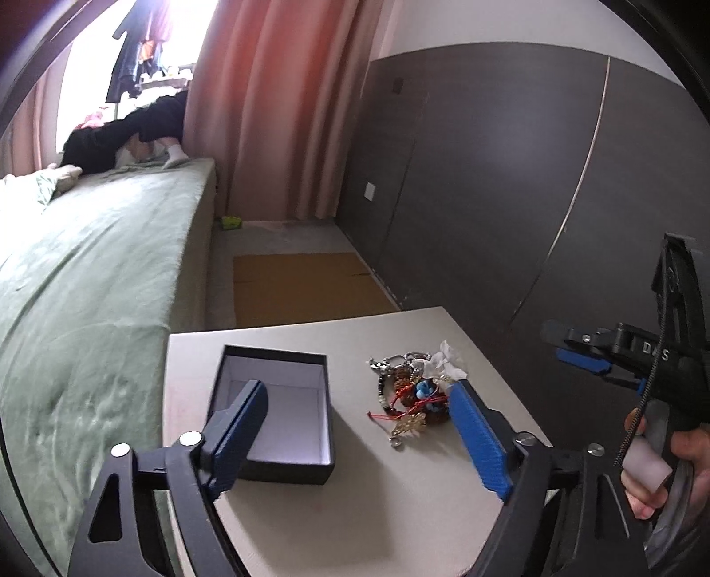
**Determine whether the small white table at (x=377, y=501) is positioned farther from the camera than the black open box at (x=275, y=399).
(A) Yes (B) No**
B

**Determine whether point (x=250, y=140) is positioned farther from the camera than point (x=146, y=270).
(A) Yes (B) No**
A

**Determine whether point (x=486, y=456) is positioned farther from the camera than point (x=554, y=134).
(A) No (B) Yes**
A

